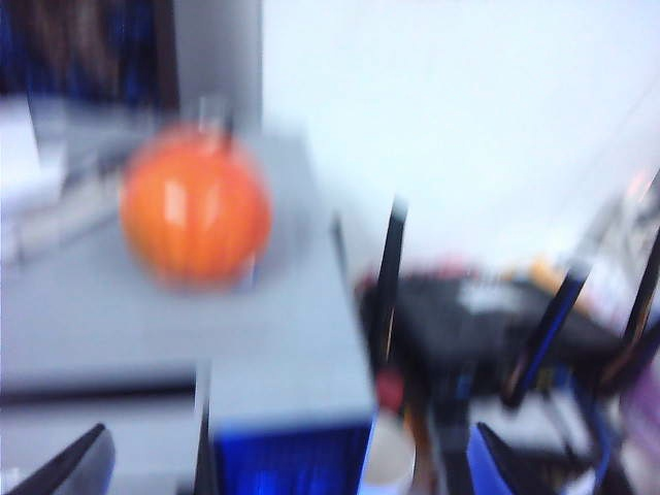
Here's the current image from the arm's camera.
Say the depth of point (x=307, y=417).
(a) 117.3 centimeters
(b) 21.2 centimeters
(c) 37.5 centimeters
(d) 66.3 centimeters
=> b
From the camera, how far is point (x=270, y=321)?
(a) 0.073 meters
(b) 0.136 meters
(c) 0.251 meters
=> c
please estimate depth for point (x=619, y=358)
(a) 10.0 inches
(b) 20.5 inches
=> b
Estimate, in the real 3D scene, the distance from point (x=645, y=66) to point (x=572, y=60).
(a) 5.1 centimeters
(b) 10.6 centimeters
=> b
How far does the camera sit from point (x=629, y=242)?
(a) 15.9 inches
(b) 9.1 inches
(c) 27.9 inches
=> c
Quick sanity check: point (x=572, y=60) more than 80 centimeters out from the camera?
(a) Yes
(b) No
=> b
